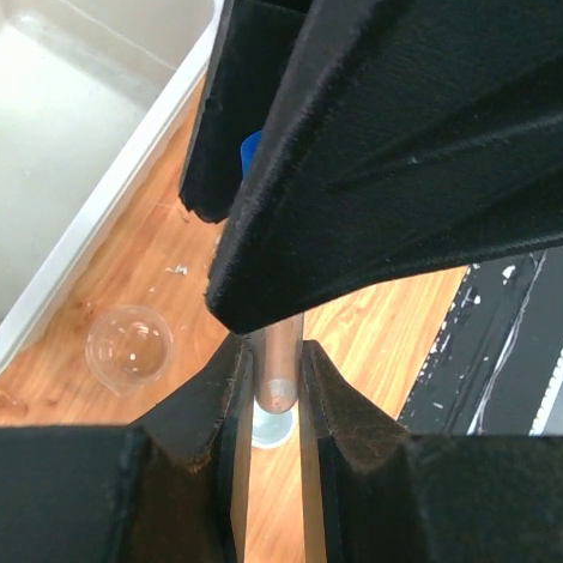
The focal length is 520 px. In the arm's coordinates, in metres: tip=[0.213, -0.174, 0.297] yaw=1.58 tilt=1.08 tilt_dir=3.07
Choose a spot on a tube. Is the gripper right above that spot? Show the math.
Tube: at (278, 377)
Going straight down, the gripper lands at: (277, 345)
Gap right in the image ~ -0.002 m
Gap up in the image ~ -0.009 m
Image right, in the arm's axes = (cos(yaw), sin(yaw)) = (cos(1.58), sin(1.58)) = (-0.009, 1.000)
Image up, in the arm's axes = (-sin(yaw), cos(yaw)) = (-1.000, -0.009)
Move = gap right * image right + gap up * image up = -0.002 * (-0.009, 1.000) + (-0.009) * (-1.000, -0.009) = (0.009, -0.002) m
New position = tip + move = (0.213, -0.174) + (0.009, -0.002) = (0.222, -0.176) m
Length of the move = sqrt(0.009**2 + (-0.002)**2) = 0.009 m
Lined up (within 0.02 m)? 0.009 < 0.02, so yes
